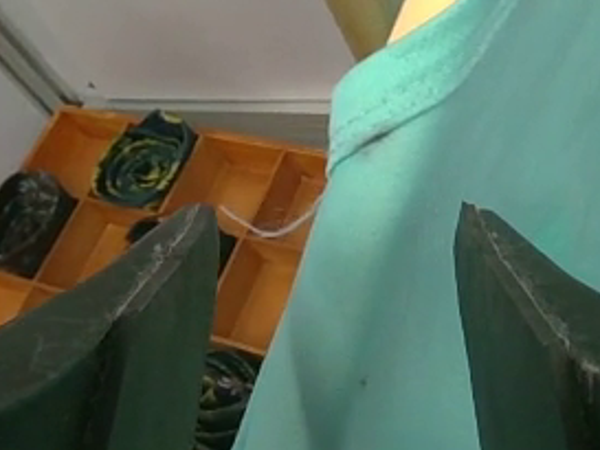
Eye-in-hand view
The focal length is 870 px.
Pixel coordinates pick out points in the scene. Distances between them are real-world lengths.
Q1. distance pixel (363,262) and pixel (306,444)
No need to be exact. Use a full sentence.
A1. The actual distance between pixel (363,262) and pixel (306,444) is close to 4 cm.

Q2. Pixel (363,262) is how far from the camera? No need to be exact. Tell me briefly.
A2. The depth of pixel (363,262) is 16 cm.

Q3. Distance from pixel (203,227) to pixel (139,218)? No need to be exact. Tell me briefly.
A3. Pixel (139,218) and pixel (203,227) sit about 61 cm from each other.

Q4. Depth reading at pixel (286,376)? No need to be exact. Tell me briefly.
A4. From the lens, pixel (286,376) is about 16 cm away.

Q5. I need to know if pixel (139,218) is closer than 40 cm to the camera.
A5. nope

